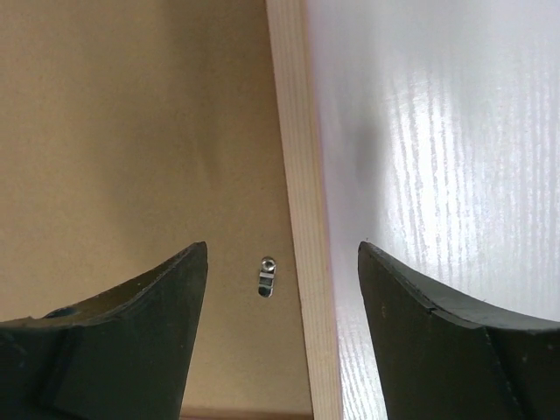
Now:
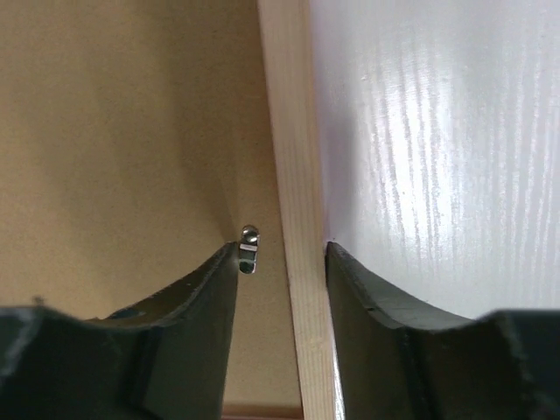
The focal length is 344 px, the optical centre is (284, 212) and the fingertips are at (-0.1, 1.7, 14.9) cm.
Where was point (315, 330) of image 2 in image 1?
[323, 345]
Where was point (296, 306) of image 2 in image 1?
[307, 325]
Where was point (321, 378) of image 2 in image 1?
[329, 387]
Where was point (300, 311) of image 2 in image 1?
[310, 329]
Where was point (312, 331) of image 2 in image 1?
[321, 346]
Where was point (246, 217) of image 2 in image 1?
[264, 250]
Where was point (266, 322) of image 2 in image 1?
[282, 338]
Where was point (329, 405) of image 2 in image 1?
[336, 411]
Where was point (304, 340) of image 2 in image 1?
[314, 354]
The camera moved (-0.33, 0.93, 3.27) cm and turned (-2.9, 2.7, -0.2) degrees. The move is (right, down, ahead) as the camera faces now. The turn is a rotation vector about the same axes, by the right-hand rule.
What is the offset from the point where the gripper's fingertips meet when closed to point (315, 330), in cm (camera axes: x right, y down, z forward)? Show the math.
In image 1: (323, 345)
Lens distortion: small
Corrected for the turn = (323, 345) rotated by (2.9, -2.7, 0.2) degrees = (306, 325)
Parallax in x = 306 − 315 = -9 px, too small to triangulate
Depth ≈ 15.6 cm
Right of the camera = (x − centre x) × depth / focal length = (315 − 284) × 15.6 / 344 = 1.4 cm
Down from the camera = (y − centre y) × depth / focal length = (330 − 212) × 15.6 / 344 = 5.4 cm
From the fingertips = (right, down, depth) − fingertips = (1.4, 5.4, 15.6) − (-0.1, 1.7, 14.9) = (1.5, 3.7, 0.7) cm
Between the fingers? no
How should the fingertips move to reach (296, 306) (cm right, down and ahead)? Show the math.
In image 1: (307, 325)
Lens distortion: small
Corrected for the turn = (307, 325) rotated by (2.9, -2.7, 0.2) degrees = (290, 306)
Parallax in x = 290 − 296 = -6 px, too small to triangulate
Depth ≈ 15.2 cm
Right of the camera = (x − centre x) × depth / focal length = (296 − 284) × 15.2 / 344 = 0.5 cm
Down from the camera = (y − centre y) × depth / focal length = (306 − 212) × 15.2 / 344 = 4.2 cm
From the fingertips = (right, down, depth) − fingertips = (0.5, 4.2, 15.2) − (-0.1, 1.7, 14.9) = (0.6, 2.5, 0.3) cm
Between the fingers? maybe
